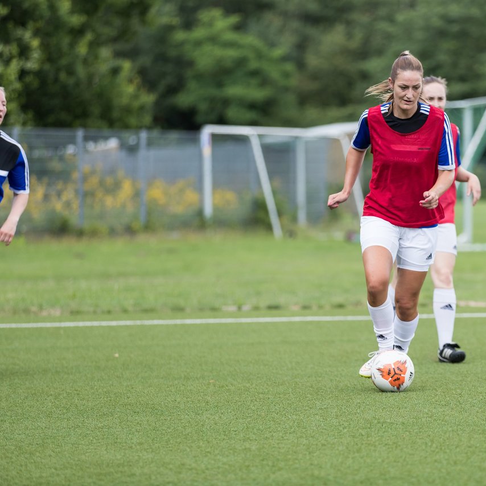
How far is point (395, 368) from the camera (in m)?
11.836
